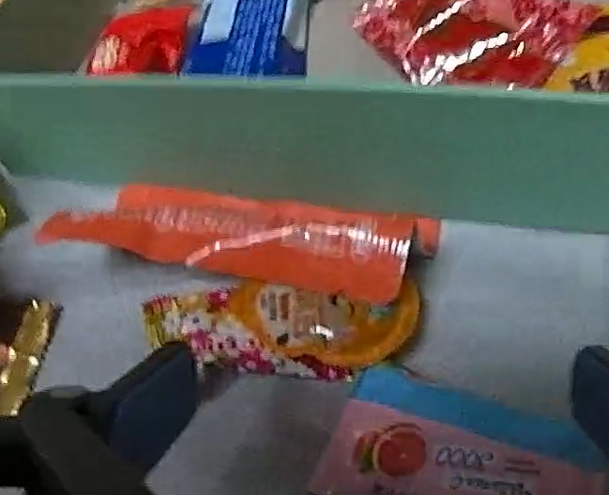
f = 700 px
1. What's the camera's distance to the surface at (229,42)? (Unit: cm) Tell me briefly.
Depth: 26.7cm.
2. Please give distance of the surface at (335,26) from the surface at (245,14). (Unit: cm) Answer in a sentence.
That's roughly 3.8cm.
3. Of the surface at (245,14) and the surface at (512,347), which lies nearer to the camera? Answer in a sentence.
The surface at (512,347) sits closer.
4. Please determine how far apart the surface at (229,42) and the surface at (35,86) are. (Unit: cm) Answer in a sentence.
They're about 8.1cm apart.
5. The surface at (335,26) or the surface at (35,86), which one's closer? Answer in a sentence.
It looks like the surface at (35,86) is nearer.
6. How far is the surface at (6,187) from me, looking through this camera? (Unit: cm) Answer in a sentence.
It's 28.4cm away.
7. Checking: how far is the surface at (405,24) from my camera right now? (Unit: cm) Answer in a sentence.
I'd say 24.5cm.
